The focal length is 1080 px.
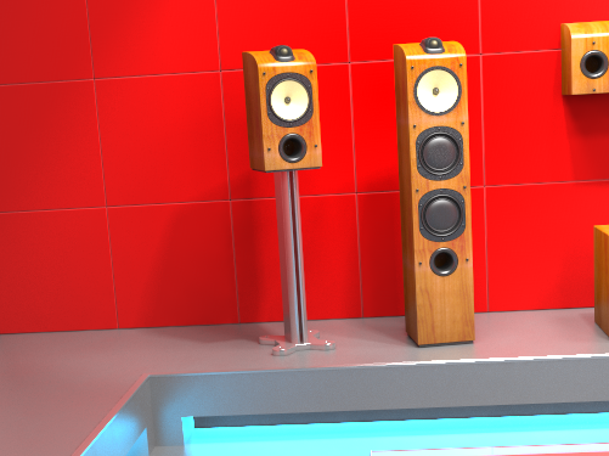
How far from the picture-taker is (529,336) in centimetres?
381

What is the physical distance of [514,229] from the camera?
4.23m

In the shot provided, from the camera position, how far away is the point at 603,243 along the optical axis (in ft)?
12.3

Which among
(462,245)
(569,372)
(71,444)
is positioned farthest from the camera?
(462,245)

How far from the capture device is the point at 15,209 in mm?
4363

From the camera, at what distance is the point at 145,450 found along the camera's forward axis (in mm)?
3513

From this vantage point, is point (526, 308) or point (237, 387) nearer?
point (237, 387)

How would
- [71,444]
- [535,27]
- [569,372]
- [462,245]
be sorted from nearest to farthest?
[71,444] → [569,372] → [462,245] → [535,27]

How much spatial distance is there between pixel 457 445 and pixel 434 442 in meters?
0.08

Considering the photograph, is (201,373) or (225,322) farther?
(225,322)

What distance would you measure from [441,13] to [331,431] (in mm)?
1635

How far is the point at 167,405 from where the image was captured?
3594 millimetres

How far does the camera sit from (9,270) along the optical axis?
4.40 meters

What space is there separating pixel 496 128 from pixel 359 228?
2.14ft

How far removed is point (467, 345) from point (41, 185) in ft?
5.99

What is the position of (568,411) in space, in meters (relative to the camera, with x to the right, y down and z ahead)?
(0.92, 0.64, 3.70)

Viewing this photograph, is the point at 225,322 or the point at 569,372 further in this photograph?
the point at 225,322

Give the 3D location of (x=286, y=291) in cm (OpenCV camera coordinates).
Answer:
(-6, 23, 384)

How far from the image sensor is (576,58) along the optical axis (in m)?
3.91

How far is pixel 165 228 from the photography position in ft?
14.2

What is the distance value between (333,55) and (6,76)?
129 centimetres

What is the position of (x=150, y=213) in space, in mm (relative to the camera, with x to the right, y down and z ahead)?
(-615, -56, 4323)

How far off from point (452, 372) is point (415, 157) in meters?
0.73
